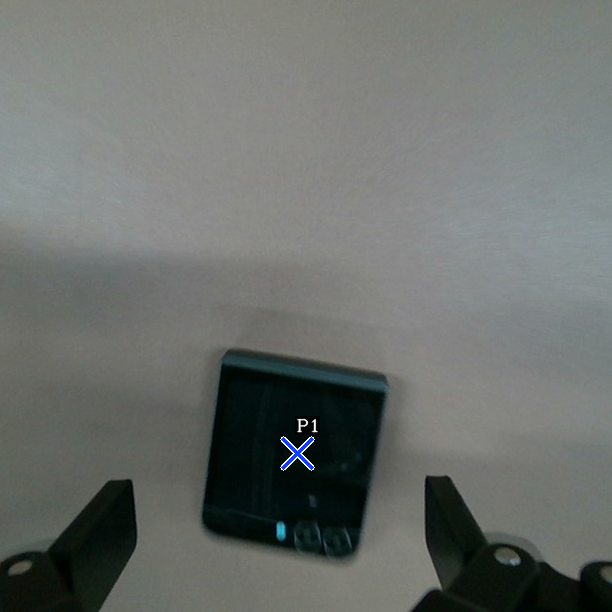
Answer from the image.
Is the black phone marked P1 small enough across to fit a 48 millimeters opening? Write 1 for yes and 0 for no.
0

